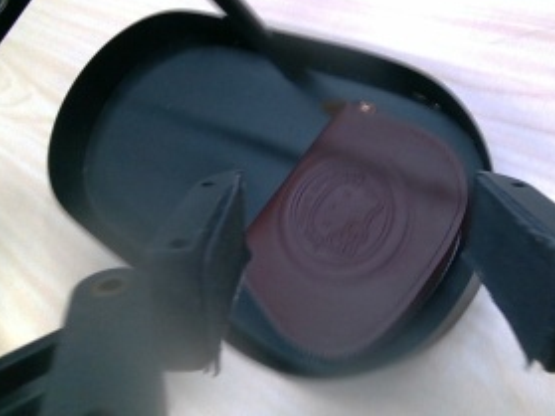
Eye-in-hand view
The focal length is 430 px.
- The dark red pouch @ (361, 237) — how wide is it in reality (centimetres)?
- 10.7cm
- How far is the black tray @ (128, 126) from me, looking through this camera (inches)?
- 12.3in
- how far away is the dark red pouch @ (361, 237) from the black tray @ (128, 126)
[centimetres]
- 21.2cm
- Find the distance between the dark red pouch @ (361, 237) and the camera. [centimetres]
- 18.3cm
